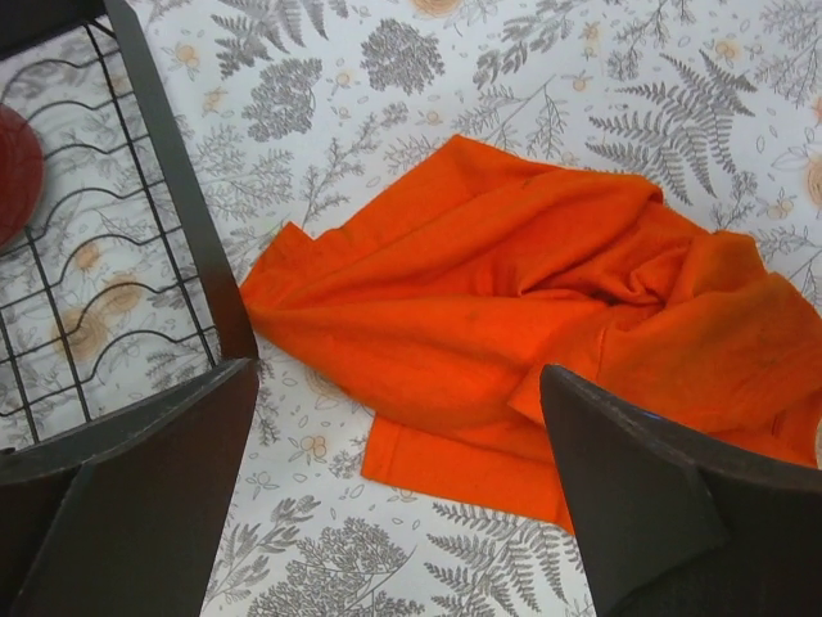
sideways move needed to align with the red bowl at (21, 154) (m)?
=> Should be 0.258 m left.
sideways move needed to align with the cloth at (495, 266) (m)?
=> Should be 0.060 m right.
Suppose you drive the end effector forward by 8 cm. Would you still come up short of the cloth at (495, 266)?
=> Yes.
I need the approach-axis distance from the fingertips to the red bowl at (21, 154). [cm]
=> About 21.5 cm along the axis.
